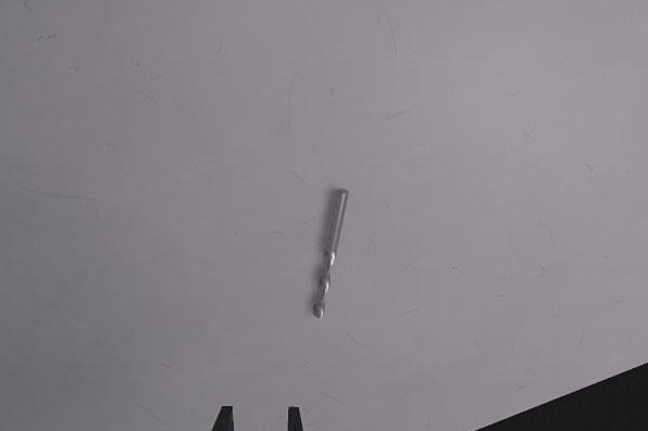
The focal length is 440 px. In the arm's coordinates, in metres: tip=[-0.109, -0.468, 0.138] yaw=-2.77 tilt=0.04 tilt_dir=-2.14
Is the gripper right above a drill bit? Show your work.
Drill bit: at (331, 248)
Spot straight below the gripper: (271, 263)
Error right in the picture ≈ 0.027 m
Error up in the picture ≈ 0.011 m
Picture right, in the arm's axes = (cos(yaw), sin(yaw)) = (cos(-2.77), sin(-2.77)) = (-0.932, -0.363)
Picture up, in the arm's axes = (-sin(yaw), cos(yaw)) = (0.363, -0.932)
Move = error right × picture right + error up × picture up = 0.027 × (-0.932, -0.363) + 0.011 × (0.363, -0.932) = (-0.021, -0.020) m
New position = tip + move = (-0.109, -0.468) + (-0.021, -0.020) = (-0.130, -0.488) m
Distance to move = √((-0.021)² + (-0.020)²) = 0.029 m
Lined up (within 0.02 m)? 0.029 ≥ 0.02, so no
